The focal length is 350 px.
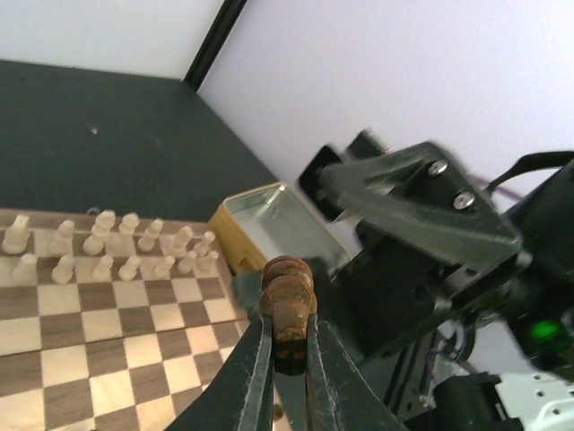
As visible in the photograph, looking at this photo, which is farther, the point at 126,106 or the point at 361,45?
the point at 361,45

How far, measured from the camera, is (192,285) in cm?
39.5

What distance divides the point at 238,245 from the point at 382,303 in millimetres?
307

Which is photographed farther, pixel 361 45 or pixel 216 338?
pixel 361 45

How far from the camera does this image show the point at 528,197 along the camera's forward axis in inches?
8.54

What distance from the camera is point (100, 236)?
333 mm

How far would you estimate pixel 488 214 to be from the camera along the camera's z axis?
0.142 metres

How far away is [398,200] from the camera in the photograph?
0.435 ft

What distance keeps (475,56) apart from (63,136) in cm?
63.0

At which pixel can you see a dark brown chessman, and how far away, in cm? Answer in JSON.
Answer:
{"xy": [287, 290], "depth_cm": 9.8}

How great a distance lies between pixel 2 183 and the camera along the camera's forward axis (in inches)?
14.43

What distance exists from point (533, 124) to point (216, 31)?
0.637 m

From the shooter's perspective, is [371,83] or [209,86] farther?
[209,86]

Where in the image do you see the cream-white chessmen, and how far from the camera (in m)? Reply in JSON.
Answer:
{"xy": [93, 243], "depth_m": 0.340}

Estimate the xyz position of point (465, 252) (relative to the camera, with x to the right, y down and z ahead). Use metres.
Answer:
(0.069, 0.014, 0.137)

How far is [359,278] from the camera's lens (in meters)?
0.206

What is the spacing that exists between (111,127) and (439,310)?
1.756ft

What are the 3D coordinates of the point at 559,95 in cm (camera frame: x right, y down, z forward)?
(40.9, -18.5, 52.6)

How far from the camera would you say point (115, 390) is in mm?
281
